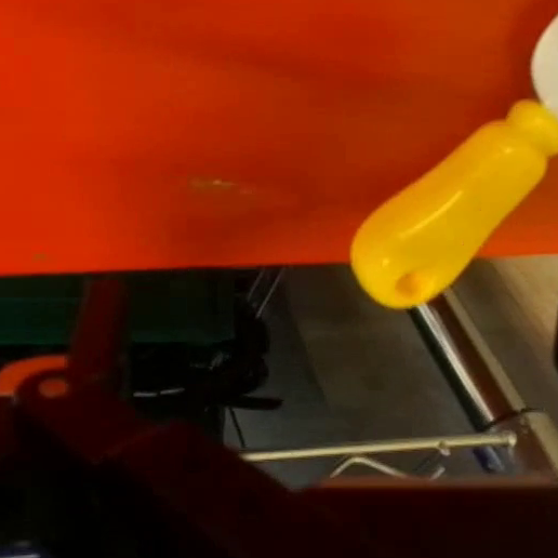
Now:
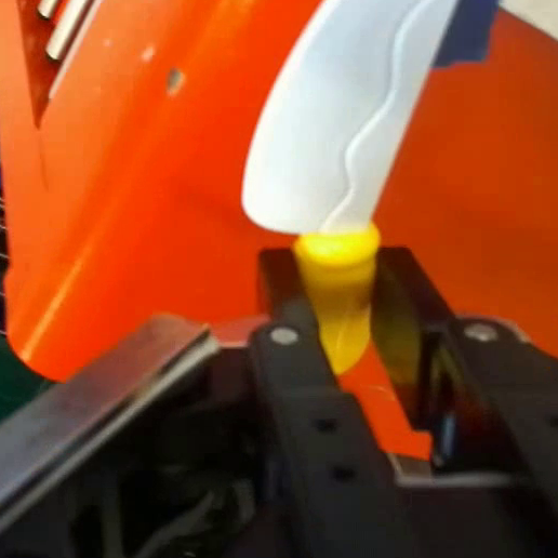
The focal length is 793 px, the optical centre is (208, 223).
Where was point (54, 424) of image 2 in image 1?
on the gripper
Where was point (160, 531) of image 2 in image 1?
on the gripper
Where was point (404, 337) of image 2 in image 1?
on the gripper
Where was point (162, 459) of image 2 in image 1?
on the gripper
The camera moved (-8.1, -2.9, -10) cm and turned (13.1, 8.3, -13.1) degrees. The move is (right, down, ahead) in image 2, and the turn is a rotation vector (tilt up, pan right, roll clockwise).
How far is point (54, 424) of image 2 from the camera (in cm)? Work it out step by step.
In image 1: it moves with the camera, so can't triangulate
Depth ≈ 10.0 cm
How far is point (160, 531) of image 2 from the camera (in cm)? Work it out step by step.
In image 1: it moves with the camera, so can't triangulate
Depth ≈ 11.7 cm
